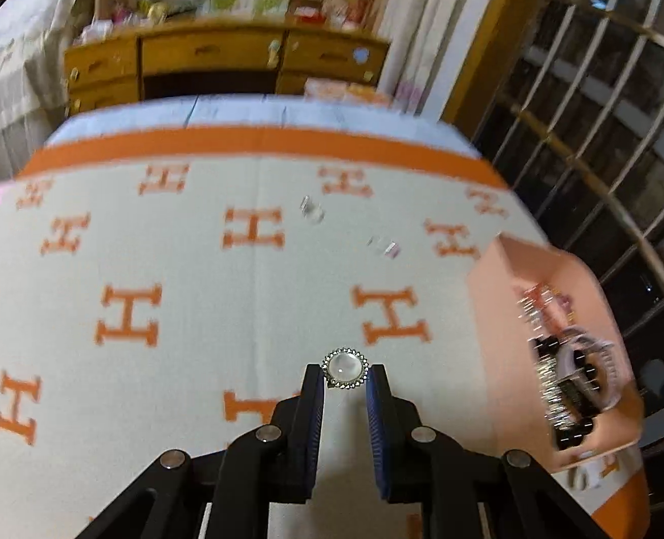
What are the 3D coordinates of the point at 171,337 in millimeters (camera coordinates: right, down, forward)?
(-96, 39, 166)

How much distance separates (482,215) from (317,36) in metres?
0.885

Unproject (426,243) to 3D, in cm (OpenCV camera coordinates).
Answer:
(8.1, -2.4, 26.2)

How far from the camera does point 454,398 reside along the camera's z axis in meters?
0.174

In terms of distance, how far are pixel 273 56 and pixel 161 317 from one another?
1.002m

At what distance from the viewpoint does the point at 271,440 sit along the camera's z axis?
7.1 centimetres

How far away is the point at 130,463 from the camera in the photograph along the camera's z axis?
0.375 ft

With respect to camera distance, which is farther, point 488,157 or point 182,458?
point 488,157

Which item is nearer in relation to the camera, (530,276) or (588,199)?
(530,276)

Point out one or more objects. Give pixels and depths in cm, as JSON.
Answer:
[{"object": "round pearl brooch", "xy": [344, 370], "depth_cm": 12.8}, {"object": "H-patterned blanket", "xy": [179, 267], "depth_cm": 19.9}]

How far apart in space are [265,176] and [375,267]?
13.9 cm

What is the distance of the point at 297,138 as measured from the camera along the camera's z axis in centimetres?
34.0

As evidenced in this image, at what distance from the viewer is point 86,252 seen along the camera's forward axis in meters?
0.190

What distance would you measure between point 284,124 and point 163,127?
157mm

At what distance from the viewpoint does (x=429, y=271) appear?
0.241 m

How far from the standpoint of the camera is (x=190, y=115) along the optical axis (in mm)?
354

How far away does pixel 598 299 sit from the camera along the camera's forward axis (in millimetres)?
206

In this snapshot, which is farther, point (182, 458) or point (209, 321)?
point (209, 321)
